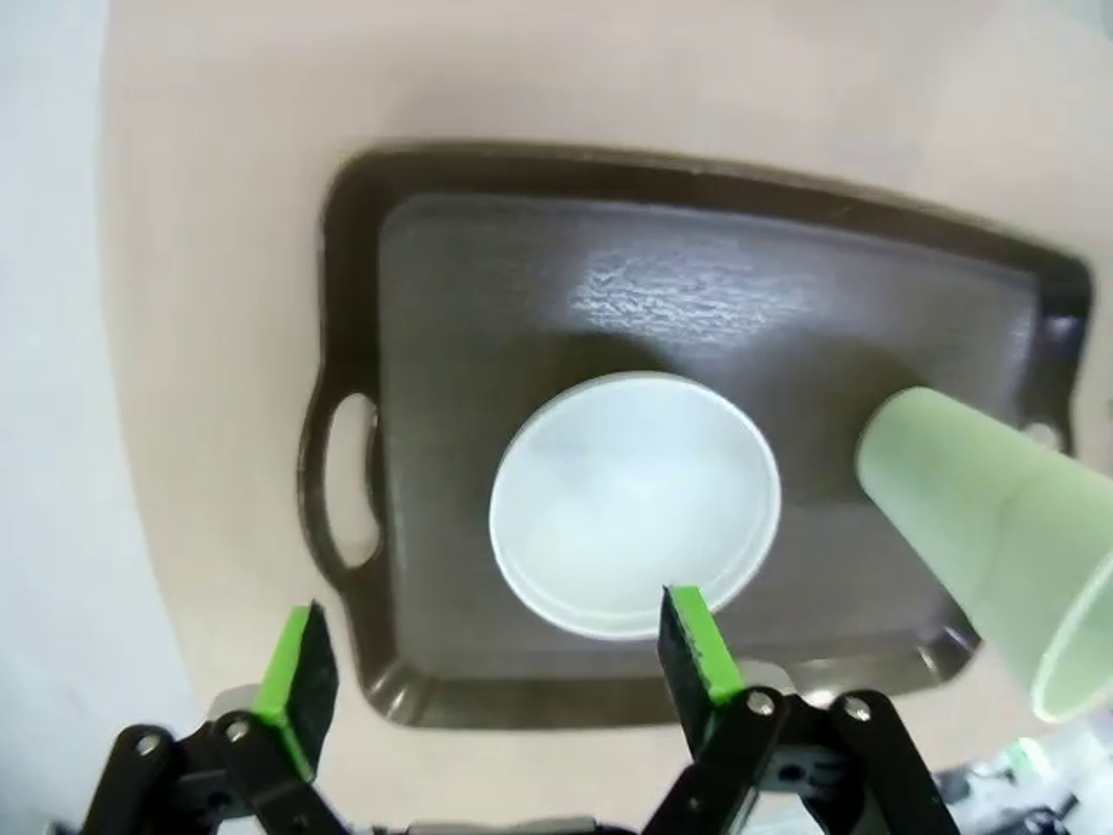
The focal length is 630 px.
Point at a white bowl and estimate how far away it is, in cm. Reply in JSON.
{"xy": [633, 505], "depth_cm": 28.7}
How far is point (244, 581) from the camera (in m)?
0.309
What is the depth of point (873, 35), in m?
0.219
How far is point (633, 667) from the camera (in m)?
0.338
